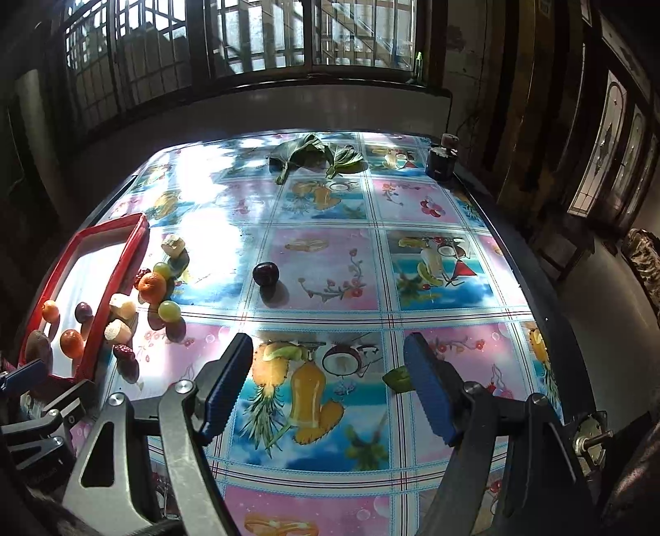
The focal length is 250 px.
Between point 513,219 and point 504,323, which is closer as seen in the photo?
point 504,323

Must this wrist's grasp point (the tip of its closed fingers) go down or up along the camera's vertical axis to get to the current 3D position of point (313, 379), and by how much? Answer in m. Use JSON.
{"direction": "down", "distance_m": 0.054}

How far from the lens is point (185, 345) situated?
217mm

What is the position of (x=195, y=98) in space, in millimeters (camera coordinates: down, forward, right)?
(-955, 1015, -725)

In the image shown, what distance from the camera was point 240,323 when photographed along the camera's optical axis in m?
0.24

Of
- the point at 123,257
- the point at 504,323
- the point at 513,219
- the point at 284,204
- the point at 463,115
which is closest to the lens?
the point at 504,323

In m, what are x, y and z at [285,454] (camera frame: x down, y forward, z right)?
(0.138, 0.154, -0.031)

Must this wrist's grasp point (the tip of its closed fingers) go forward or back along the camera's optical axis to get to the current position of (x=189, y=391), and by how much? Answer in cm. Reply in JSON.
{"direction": "back", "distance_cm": 6.1}

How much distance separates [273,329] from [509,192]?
1440mm

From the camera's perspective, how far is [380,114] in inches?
44.86

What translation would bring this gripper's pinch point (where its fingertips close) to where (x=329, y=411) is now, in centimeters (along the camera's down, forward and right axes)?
(7.4, 5.0, 0.1)

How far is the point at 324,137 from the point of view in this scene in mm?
539

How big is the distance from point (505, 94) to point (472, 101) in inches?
9.01

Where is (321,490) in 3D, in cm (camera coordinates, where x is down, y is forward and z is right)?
(15.9, 13.4, -0.4)

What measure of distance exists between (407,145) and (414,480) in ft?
2.00

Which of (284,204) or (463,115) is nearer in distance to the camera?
(284,204)

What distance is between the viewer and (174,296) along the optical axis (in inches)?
10.14

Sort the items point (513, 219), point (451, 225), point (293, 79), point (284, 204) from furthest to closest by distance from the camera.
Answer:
point (513, 219), point (293, 79), point (284, 204), point (451, 225)

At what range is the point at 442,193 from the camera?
40.5 centimetres

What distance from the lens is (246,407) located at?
0.18 metres

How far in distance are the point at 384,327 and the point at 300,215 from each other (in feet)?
0.66

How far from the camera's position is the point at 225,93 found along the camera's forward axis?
3.292ft

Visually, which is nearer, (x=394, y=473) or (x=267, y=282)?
(x=394, y=473)

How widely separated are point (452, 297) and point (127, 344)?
36.6 cm

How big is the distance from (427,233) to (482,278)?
3.88 inches

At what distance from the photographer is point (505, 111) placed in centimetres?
87.0

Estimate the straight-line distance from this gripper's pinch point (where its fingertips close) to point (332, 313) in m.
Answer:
0.12
